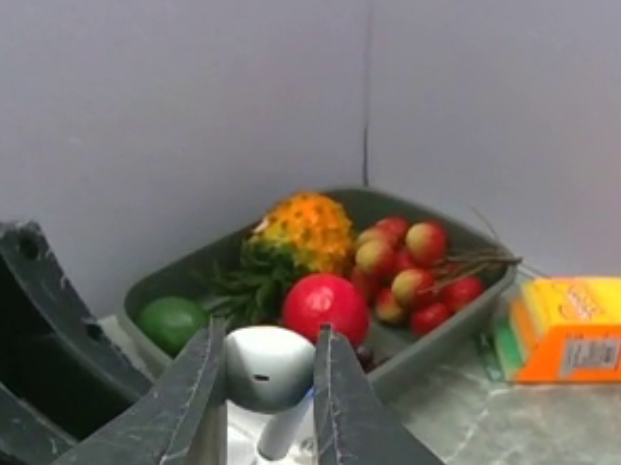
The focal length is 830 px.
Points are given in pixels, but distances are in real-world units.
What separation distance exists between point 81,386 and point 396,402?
513 mm

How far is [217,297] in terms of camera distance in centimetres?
81.2

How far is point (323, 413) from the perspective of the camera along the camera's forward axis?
10.4 cm

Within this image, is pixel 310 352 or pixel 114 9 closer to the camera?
pixel 310 352

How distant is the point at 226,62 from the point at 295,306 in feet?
0.908

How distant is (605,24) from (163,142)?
0.434m

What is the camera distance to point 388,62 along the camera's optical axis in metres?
0.967

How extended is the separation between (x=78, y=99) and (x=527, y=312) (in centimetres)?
45.0

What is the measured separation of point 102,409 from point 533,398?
56.1 cm

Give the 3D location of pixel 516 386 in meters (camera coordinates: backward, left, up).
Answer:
(-0.742, -0.185, -0.138)

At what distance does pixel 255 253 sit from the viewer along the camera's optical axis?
804 millimetres

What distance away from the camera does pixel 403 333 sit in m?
0.791

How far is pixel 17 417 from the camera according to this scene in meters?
0.206

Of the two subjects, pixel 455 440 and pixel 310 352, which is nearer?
pixel 310 352

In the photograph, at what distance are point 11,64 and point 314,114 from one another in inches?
14.53

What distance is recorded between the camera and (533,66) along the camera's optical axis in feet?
2.692

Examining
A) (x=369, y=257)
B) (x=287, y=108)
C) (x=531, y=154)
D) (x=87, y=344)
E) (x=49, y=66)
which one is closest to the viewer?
(x=87, y=344)

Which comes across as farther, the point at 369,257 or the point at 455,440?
the point at 369,257

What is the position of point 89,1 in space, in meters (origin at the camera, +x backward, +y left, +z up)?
(-0.729, 0.195, 0.204)

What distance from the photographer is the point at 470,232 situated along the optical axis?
2.786ft

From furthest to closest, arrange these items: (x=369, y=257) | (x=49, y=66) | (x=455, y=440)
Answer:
(x=369, y=257) → (x=49, y=66) → (x=455, y=440)

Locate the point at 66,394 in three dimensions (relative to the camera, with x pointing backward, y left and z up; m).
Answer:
(-0.241, 0.072, -0.048)

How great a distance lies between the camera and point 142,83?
2.613 feet
